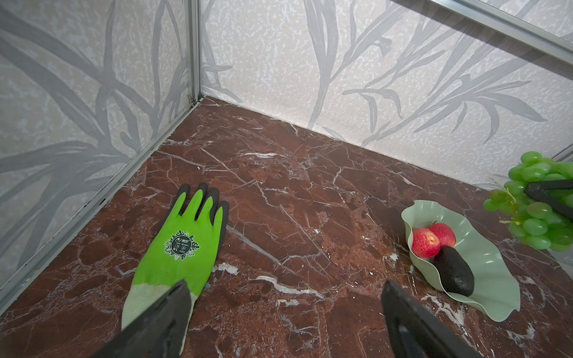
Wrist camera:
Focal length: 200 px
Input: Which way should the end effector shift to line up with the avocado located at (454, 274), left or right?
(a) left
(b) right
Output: (b) right
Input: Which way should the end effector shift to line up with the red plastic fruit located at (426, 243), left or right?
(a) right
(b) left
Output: (a) right
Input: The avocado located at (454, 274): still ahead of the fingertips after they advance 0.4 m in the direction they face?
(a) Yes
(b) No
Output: (b) No
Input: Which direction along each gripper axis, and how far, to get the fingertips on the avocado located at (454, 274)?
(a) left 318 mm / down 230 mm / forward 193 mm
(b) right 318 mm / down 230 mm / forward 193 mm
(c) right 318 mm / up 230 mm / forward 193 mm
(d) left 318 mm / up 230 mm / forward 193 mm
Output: (b) right 318 mm / down 230 mm / forward 193 mm
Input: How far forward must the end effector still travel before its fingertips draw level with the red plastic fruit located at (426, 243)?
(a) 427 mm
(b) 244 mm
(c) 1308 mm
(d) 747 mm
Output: (b) 244 mm
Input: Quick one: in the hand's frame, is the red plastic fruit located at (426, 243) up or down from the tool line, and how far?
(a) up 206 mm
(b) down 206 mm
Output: (b) down 206 mm
